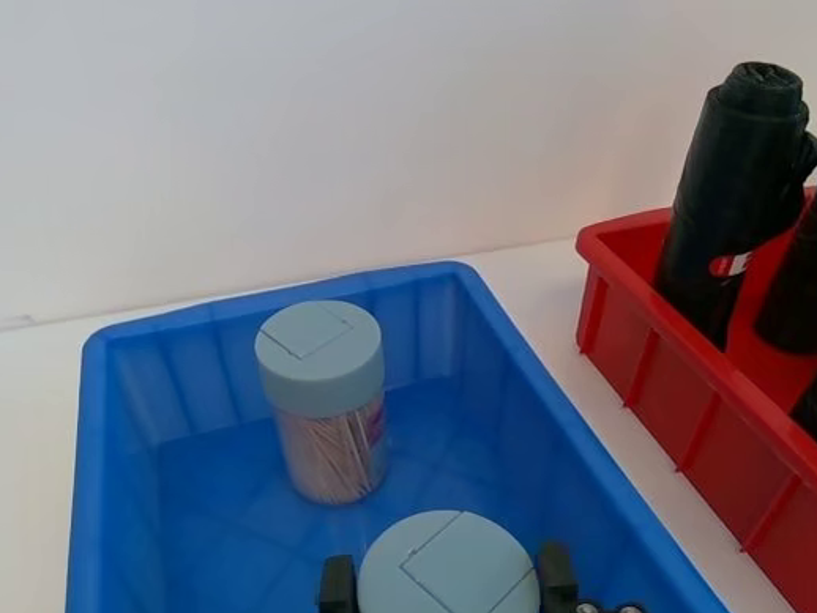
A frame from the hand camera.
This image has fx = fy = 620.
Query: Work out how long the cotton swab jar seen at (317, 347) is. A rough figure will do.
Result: Lengthwise, the cotton swab jar seen at (317, 347) comes in at around 3 inches.
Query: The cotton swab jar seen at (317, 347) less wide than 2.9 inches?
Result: Yes.
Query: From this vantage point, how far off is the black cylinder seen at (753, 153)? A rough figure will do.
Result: The camera's distance to the black cylinder seen at (753, 153) comes out to 9 inches.
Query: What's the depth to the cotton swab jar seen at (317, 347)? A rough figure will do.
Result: The distance from the camera to the cotton swab jar seen at (317, 347) is 9 inches.
